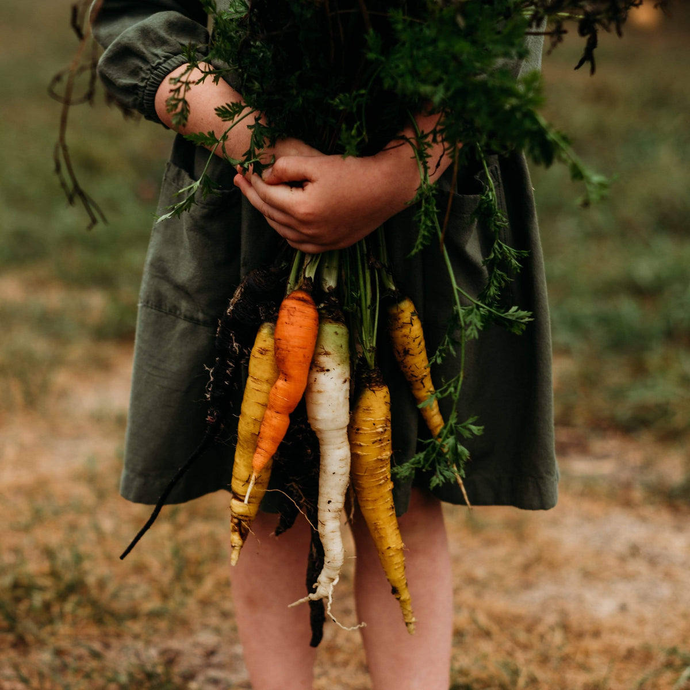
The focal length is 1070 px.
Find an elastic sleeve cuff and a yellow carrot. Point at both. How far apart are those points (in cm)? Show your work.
Elastic sleeve cuff: at (156, 83), depth ≈ 86.5 cm
Yellow carrot: at (379, 482), depth ≈ 88.6 cm
Difference in the image plane ≈ 37.3 cm
Depth difference = 88.6 - 86.5 = 2.1 cm
Distance = sqrt(difference in the image plane^2 + depth difference^2) = sqrt(37.3^2 + 2.1^2) = 37.4 cm
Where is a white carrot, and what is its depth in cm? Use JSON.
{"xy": [330, 440], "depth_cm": 86.6}
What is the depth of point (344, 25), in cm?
76.3
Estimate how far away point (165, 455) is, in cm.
93.5
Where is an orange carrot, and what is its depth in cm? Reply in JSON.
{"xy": [289, 370], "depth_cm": 84.8}
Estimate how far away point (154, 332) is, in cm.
92.0
